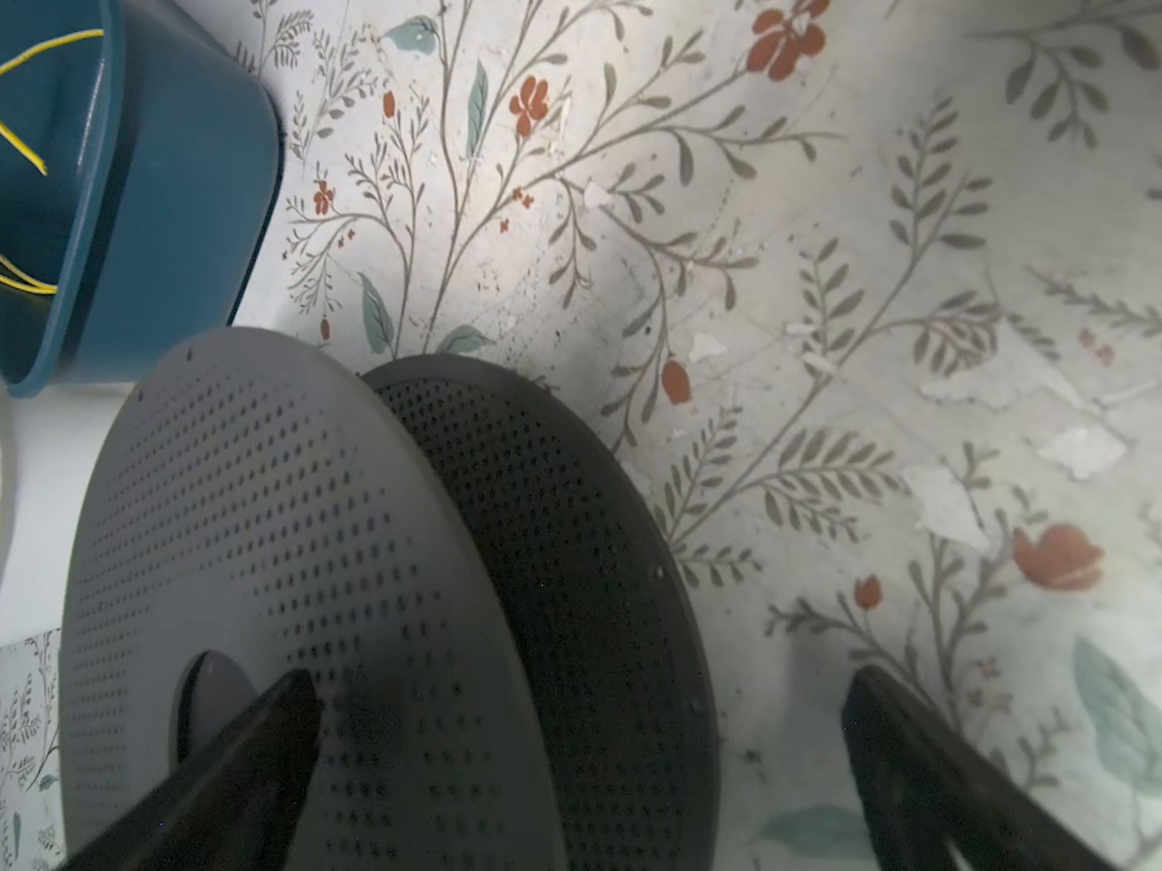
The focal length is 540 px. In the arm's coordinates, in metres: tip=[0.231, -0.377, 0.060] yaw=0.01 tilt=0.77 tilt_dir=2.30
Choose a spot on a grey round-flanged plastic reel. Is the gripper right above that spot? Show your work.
Grey round-flanged plastic reel: pixel (273, 542)
Going straight down, the gripper lands at: (576, 703)
Gap right in the image ≈ -0.064 m
Gap up in the image ≈ 0.023 m
Image right, in the arm's axes = (cos(yaw), sin(yaw)) = (cos(0.01), sin(0.01)) = (1.000, 0.010)
Image up, in the arm's axes = (-sin(yaw), cos(yaw)) = (-0.010, 1.000)
Move = gap right × image right + gap up × image up = -0.064 × (1.000, 0.010) + 0.023 × (-0.010, 1.000) = (-0.064, 0.022) m
Goal = tip + move = (0.231, -0.377) + (-0.064, 0.022) = (0.167, -0.355) m
Distance to move = √((-0.064)² + 0.022²) = 0.068 m
Lined up (within 0.02 m)? 0.068 ≥ 0.02, so no
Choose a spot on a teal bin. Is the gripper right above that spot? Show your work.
Teal bin: pixel (145, 120)
Going straight down, the gripper lands at: (576, 703)
Gap right in the image ≈ -0.169 m
Gap up in the image ≈ 0.147 m
Image right, in the arm's axes = (cos(yaw), sin(yaw)) = (cos(0.01), sin(0.01)) = (1.000, 0.010)
Image up, in the arm's axes = (-sin(yaw), cos(yaw)) = (-0.010, 1.000)
Move = gap right × image right + gap up × image up = -0.169 × (1.000, 0.010) + 0.147 × (-0.010, 1.000) = (-0.170, 0.145) m
Goal = tip + move = (0.231, -0.377) + (-0.170, 0.145) = (0.061, -0.232) m
Distance to move = √((-0.170)² + 0.145²) = 0.223 m
Lined up (within 0.02 m)? 0.223 ≥ 0.02, so no
